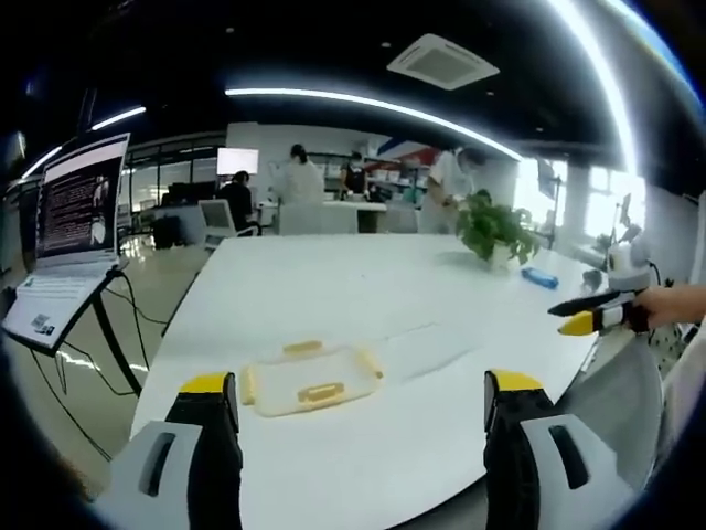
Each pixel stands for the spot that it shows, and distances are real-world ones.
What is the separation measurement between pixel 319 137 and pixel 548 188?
464.3cm

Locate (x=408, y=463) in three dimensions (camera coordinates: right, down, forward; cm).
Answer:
(5.4, 21.9, 18.5)

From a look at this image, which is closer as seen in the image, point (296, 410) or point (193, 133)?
point (296, 410)

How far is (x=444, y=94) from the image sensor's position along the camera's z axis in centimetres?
281.2

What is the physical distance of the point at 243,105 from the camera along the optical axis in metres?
3.386

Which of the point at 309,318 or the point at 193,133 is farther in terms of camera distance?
the point at 193,133

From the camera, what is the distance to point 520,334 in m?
0.428

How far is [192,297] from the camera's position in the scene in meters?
0.479

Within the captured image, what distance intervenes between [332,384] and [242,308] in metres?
0.313

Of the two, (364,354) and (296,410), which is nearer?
(296,410)

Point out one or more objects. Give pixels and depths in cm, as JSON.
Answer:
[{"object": "long white table", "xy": [364, 331], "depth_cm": 43.7}, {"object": "potted plant", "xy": [493, 229], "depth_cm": 77.3}, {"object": "latches", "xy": [301, 348], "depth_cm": 33.8}, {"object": "food container", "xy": [311, 379], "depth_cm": 30.8}]

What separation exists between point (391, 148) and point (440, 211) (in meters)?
4.341

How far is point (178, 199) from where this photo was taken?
3.589 m

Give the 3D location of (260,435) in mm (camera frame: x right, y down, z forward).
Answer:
(-116, 200, 202)

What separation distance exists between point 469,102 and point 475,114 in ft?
1.585

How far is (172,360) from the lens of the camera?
0.275 meters

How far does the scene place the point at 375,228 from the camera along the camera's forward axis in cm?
359.3

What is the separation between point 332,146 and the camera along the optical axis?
4861 millimetres
